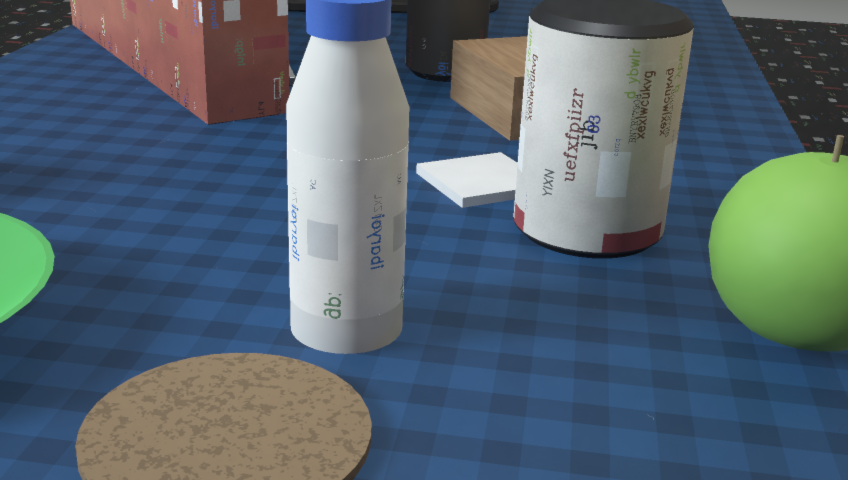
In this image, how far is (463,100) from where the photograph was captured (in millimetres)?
694

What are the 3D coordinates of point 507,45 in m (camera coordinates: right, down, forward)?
(0.056, -0.131, 0.691)

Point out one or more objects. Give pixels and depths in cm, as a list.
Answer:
- bottle (347, 181): 36.5 cm

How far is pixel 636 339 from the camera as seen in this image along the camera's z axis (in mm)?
413

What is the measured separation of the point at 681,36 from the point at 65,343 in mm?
286

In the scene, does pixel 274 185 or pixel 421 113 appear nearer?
pixel 274 185

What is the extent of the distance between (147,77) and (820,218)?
19.75 inches

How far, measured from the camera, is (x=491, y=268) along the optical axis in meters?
0.468

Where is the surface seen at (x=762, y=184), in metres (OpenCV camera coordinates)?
(0.129, -0.021, 0.390)

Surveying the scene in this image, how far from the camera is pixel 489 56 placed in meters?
0.661

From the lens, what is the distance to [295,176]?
374mm

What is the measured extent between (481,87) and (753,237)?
31.0 cm

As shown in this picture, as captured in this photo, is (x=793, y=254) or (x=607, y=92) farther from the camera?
(x=607, y=92)

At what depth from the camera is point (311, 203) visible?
37.2 centimetres

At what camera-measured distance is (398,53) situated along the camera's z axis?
823mm

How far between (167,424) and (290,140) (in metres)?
0.109

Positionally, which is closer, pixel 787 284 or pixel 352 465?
pixel 352 465

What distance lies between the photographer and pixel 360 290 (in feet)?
1.259
